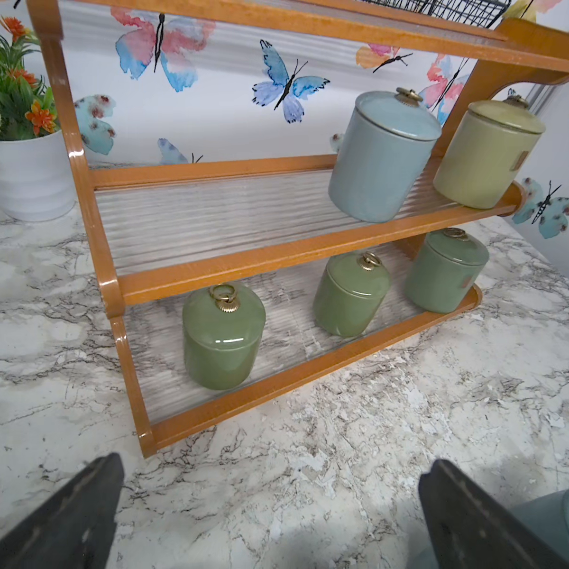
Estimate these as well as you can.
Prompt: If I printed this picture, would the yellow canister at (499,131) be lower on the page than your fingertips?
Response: No.

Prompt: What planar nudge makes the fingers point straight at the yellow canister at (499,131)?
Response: Just 9.1 inches right and 3.0 inches up.

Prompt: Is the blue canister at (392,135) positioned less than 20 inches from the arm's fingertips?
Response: Yes

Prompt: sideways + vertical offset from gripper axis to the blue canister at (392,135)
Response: Shift 4.0 inches right and 3.0 inches up.

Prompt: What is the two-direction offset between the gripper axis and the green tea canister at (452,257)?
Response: Go 8.8 inches right and 2.2 inches down.

